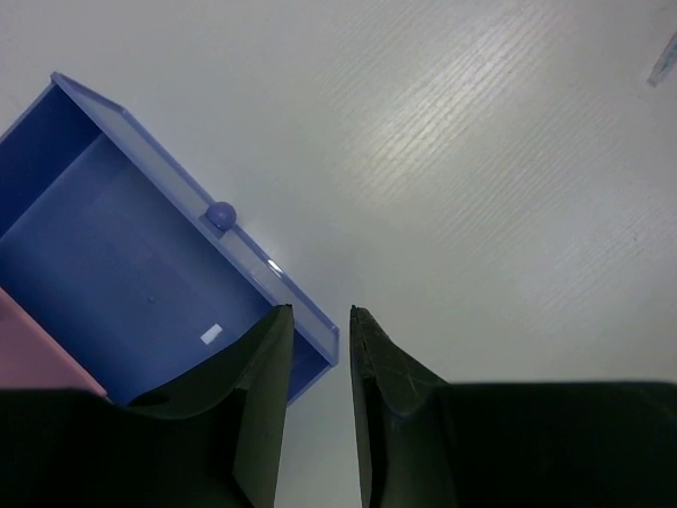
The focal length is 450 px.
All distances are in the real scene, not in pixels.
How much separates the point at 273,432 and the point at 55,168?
28.7 cm

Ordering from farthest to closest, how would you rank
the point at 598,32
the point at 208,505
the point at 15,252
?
the point at 15,252 > the point at 598,32 > the point at 208,505

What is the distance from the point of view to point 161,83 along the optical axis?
1.030 ft

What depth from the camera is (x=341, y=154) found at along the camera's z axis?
1.028ft

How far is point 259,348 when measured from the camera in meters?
0.10

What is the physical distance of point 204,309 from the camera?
0.33 metres

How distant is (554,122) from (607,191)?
6.1 centimetres

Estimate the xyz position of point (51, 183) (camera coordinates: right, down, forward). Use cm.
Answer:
(-20.7, -5.1, 32.0)

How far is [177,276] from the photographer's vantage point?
32.4cm

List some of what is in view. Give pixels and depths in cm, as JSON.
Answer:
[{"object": "pink container", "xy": [14, 340], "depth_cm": 24.1}, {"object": "blue container", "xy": [94, 238], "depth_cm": 32.4}]

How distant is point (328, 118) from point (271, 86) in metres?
0.04

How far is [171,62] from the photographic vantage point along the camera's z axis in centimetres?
31.2

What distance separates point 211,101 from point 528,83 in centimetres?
21.8

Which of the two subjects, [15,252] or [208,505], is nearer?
[208,505]

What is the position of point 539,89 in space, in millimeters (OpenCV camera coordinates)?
(137, -112, 305)

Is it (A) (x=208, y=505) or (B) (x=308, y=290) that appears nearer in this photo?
(A) (x=208, y=505)

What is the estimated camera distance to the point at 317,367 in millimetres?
262

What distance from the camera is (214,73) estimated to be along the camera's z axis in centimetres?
31.2
